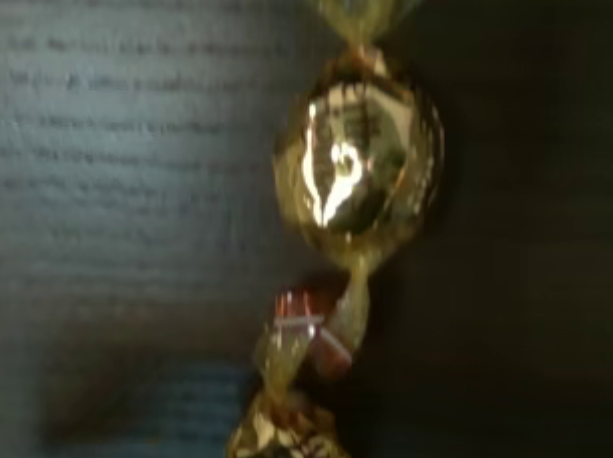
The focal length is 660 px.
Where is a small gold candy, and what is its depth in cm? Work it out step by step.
Pixel: (360, 141)
Opposite edges: (299, 229), (423, 94)
Size in pixels = √((423 - 299)² + (229 - 94)²) = 183 px
Physical size ≈ 2.4 cm
Depth = focal length × physical size / size in pixels = 660 × 2.4 / 183 = 8.7 cm
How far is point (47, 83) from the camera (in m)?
0.10
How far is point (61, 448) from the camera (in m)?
0.11
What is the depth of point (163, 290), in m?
0.10
